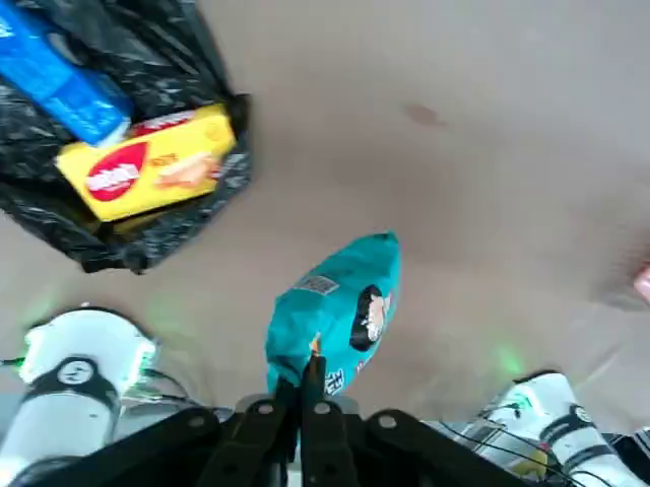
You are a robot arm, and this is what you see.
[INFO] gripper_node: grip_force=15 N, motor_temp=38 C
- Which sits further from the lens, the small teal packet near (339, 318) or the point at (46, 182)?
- The point at (46, 182)
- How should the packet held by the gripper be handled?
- Grip gently to avoid crushing it
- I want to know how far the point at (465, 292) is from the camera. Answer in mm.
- 756 mm
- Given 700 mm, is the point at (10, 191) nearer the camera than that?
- Yes
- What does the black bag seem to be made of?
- It seems to be made of thin, shiny plastic.
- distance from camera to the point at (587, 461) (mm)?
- 854 mm
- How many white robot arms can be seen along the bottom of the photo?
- Two
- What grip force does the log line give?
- 15 N
